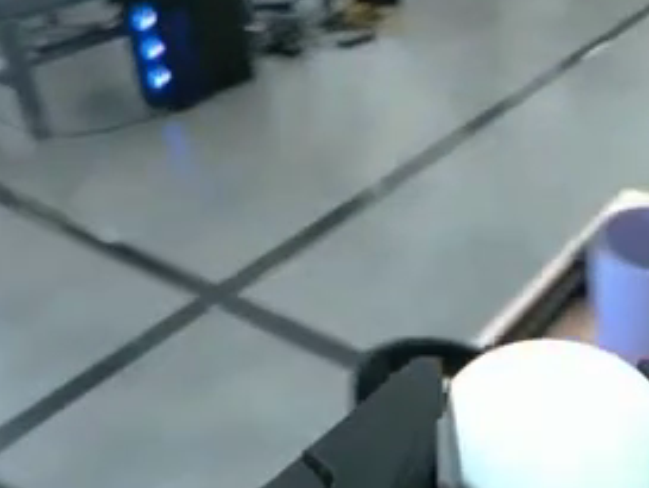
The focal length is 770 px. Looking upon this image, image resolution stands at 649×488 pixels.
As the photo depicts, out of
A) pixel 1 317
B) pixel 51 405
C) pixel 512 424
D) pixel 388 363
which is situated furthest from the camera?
pixel 1 317

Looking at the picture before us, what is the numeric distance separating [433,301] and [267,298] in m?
0.456

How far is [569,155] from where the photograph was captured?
8.815ft

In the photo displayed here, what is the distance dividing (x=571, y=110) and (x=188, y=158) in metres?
1.498

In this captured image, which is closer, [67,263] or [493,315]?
[493,315]

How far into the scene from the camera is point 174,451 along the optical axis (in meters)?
1.707

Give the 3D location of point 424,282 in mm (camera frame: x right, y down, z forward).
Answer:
(281, 106, 2133)

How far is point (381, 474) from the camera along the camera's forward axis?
0.231 ft

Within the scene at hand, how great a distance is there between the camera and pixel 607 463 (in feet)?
0.256

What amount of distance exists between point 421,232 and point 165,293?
0.762m

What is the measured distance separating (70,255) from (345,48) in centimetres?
195.0

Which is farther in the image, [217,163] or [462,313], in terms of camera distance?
[217,163]

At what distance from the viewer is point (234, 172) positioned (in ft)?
9.457

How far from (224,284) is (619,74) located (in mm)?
2062

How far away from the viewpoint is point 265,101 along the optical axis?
3442 millimetres

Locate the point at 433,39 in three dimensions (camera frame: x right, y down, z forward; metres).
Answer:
(0.560, -1.032, 3.900)

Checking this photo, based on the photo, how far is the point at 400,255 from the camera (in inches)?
89.49

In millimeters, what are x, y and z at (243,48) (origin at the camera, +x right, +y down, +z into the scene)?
(-343, -872, 3620)

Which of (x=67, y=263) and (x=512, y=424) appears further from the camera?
(x=67, y=263)

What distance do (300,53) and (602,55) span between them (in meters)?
1.465

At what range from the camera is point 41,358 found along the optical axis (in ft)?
6.758

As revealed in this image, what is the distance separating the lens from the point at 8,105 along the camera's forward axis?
3.584m

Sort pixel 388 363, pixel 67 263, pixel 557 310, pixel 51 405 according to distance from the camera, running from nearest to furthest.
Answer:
1. pixel 388 363
2. pixel 557 310
3. pixel 51 405
4. pixel 67 263
